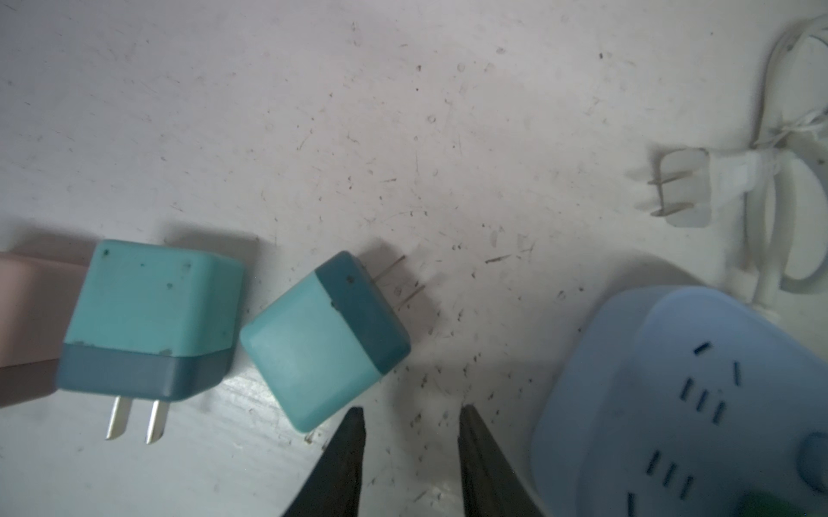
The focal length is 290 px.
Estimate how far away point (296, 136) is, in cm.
12.8
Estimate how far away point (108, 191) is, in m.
0.12
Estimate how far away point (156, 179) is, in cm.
12.2
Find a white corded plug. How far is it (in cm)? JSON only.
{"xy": [686, 188], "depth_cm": 12.2}
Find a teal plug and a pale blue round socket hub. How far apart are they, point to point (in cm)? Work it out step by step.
Teal plug: at (322, 341), depth ≈ 9.6 cm
Pale blue round socket hub: at (694, 403), depth ≈ 9.5 cm
Gap across the image ≈ 12.4 cm
Depth gap = 9.6 − 9.5 = 0.1 cm
Straight-line distance = √(gap across the image² + depth gap²) = √(12.4² + 0.1²) = 12.4 cm
